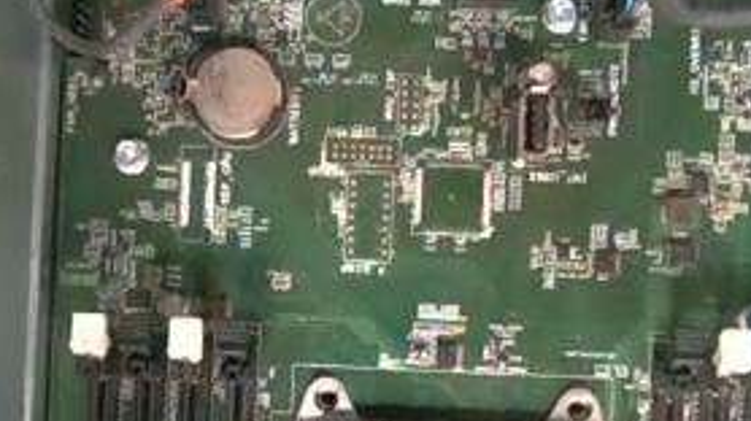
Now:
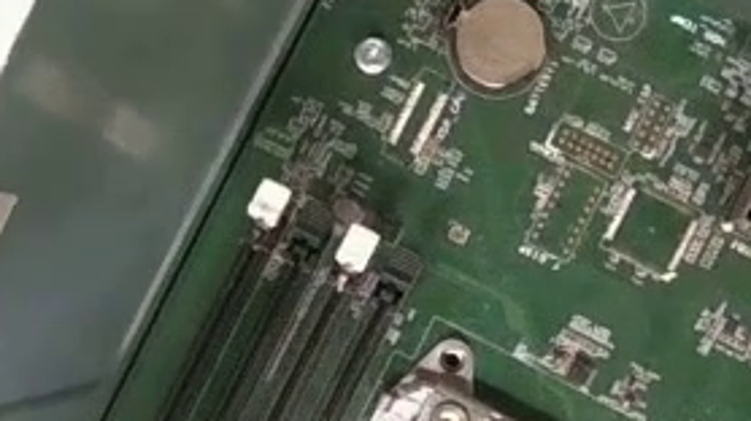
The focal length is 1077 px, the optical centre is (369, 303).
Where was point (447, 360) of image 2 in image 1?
[322, 399]
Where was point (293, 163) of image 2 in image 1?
[104, 285]
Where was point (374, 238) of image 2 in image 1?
[197, 324]
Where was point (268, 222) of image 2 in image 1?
[97, 352]
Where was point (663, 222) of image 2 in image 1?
[459, 186]
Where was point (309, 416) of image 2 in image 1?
out of view
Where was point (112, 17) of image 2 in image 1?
out of view
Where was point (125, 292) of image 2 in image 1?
out of view
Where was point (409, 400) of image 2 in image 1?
out of view
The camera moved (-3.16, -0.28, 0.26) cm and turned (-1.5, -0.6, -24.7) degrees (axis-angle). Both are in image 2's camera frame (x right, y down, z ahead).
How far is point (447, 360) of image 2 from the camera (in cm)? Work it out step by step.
In image 1: (322, 399)
Lens distortion: small
With the camera's turn undone = (322, 399) rotated by (1.5, 0.6, 24.7) degrees = (303, 346)
Shift in x = 303 - 447 = -144 px
Pixels from centre = 303 - 369 = -66 px
Depth = (focal length × move right - pixels from centre × move ahead) / shift = (1077 × (-3.16) - (-66) × 0.26) / (-144) = (-3403.32 - (-17.16)) / (-144) = -3386.16 / (-144) = 23.5 cm
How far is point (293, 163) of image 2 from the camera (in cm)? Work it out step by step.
In image 1: (104, 285)
Lens distortion: small
With the camera's turn undone = (104, 285) rotated by (1.5, 0.6, 24.7) degrees = (153, 151)
Shift in x = 153 - 293 = -140 px
Pixels from centre = 153 - 369 = -216 px
Depth = (focal length × move right - pixels from centre × move ahead) / shift = (1077 × (-3.16) - (-216) × 0.26) / (-140) = (-3403.32 - (-56.16)) / (-140) = -3347.16 / (-140) = 23.9 cm
